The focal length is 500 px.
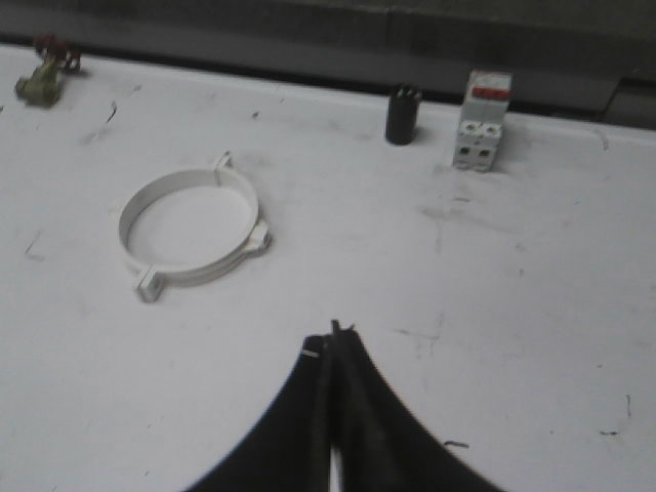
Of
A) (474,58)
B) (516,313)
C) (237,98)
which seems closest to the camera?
(516,313)

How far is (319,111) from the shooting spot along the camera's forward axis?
0.542 metres

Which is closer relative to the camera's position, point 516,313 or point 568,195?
point 516,313

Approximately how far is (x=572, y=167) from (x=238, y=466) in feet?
1.599

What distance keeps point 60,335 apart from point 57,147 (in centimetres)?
22.6

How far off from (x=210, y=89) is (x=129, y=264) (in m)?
0.255

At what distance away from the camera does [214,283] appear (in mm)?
407

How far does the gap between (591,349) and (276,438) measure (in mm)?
351

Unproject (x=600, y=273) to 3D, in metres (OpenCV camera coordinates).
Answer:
(0.217, 0.031, 0.402)

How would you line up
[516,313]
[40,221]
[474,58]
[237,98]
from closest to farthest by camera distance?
1. [516,313]
2. [40,221]
3. [474,58]
4. [237,98]

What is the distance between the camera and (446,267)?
41.0cm

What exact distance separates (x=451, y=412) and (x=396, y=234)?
0.511 ft

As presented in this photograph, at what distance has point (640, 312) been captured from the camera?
14.90 inches

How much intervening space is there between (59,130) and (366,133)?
1.051ft

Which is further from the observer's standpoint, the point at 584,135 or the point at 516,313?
the point at 584,135

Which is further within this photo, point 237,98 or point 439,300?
point 237,98

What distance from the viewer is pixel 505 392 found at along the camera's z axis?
1.123ft

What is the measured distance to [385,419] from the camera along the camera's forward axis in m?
0.077

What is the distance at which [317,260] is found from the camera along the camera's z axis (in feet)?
1.374

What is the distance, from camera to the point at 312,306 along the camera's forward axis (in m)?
0.390

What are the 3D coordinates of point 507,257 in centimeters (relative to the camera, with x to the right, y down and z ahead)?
(14.9, 1.9, 41.4)

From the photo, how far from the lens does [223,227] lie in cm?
44.5

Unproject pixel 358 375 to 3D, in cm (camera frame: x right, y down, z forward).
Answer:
(0.6, 2.5, 9.1)
